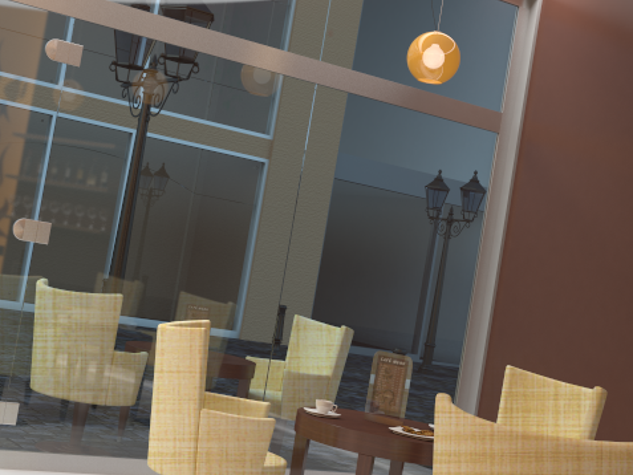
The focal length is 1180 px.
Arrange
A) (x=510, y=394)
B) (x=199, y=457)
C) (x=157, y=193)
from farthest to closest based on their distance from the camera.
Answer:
(x=157, y=193) > (x=510, y=394) > (x=199, y=457)

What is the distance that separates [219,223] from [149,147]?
2.12ft

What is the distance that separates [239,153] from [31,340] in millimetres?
1670

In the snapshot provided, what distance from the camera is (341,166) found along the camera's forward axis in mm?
7485

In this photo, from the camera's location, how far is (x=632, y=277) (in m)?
7.21

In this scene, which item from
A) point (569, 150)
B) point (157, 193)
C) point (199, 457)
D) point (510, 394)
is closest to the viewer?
point (199, 457)

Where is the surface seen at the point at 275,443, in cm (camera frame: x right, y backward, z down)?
(-26, -734, 128)

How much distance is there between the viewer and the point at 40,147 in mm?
6364

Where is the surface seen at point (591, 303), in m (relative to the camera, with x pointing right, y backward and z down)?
(1.71, -7.45, 0.41)

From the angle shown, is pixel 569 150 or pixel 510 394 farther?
pixel 569 150

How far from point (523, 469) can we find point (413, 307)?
4533 mm

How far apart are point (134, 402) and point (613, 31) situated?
3.84m

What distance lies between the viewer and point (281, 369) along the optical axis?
7334 mm

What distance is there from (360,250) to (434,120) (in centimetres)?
104

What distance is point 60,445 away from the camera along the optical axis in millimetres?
6547

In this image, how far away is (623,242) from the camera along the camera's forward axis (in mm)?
7310

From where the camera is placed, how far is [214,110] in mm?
6949

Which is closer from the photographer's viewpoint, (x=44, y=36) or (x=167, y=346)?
(x=167, y=346)

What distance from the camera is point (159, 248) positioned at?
268 inches

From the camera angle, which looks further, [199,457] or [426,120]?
[426,120]

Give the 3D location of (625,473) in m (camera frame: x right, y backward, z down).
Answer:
(0.85, -3.30, 0.65)

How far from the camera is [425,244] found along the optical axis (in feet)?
25.9

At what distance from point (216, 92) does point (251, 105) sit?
251mm
